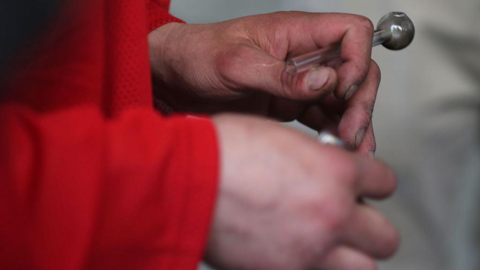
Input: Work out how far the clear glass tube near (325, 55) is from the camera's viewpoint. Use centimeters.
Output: roughly 51.4 centimeters
